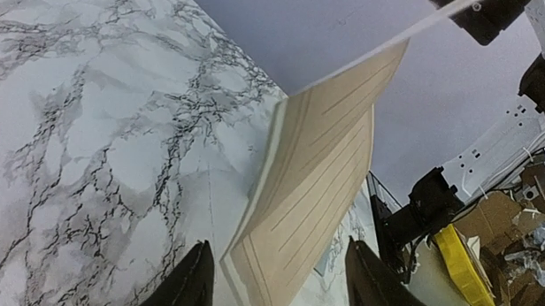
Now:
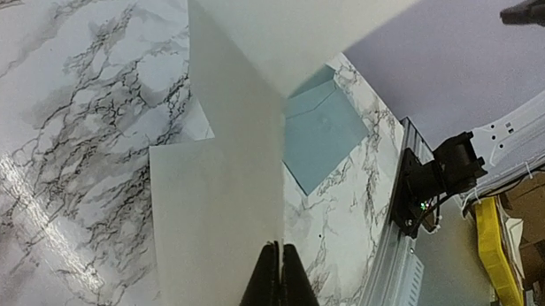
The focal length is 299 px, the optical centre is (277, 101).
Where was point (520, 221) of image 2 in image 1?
[477, 238]
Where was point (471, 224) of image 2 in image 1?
[435, 252]
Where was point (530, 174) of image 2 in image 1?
[485, 195]
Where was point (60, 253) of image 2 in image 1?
out of view
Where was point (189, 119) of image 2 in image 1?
[190, 223]
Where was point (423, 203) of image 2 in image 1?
[404, 247]
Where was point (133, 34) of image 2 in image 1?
[92, 109]
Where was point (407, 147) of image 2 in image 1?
[372, 194]
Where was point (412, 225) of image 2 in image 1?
[404, 272]
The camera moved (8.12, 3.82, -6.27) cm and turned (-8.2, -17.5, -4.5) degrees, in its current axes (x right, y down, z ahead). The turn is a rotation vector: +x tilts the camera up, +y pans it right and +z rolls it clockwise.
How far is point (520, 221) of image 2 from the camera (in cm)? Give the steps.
In image 1: (477, 238)
Lens distortion: too large to triangulate
Depth ≈ 62.5 cm
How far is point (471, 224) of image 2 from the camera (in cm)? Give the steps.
In image 1: (435, 252)
Lens distortion: too large to triangulate
Depth ≈ 61.6 cm
